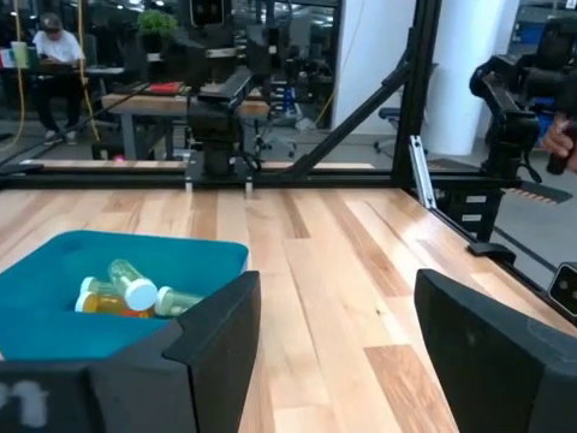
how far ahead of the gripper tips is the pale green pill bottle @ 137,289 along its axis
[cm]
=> 18.9 centimetres from the fingertips.
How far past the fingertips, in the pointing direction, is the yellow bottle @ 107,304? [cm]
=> About 21.0 centimetres along the axis.
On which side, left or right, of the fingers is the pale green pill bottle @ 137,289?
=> The pale green pill bottle @ 137,289? left.
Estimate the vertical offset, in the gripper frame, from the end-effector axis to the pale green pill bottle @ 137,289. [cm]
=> The TCP, moving up or down in the tool frame to center on the pale green pill bottle @ 137,289, needs to go 11.0 centimetres down.
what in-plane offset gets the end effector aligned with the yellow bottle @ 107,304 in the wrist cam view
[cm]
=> The move is 19.4 centimetres to the left and 13.9 centimetres down.
